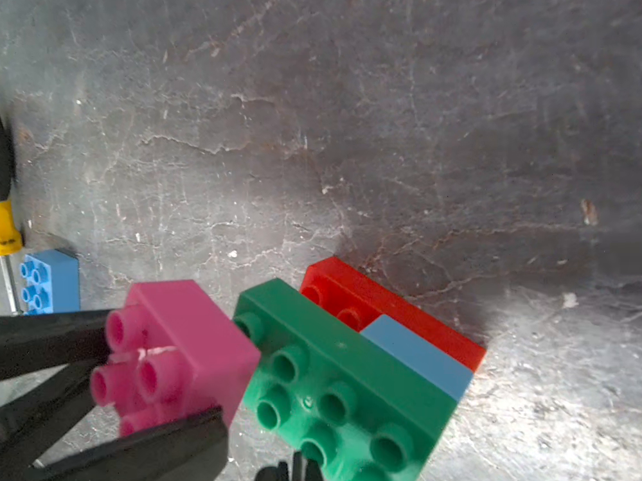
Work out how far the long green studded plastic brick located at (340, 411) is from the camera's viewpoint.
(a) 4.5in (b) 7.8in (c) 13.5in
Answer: (a)
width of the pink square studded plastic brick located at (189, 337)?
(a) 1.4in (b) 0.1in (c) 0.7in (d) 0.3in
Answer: (a)
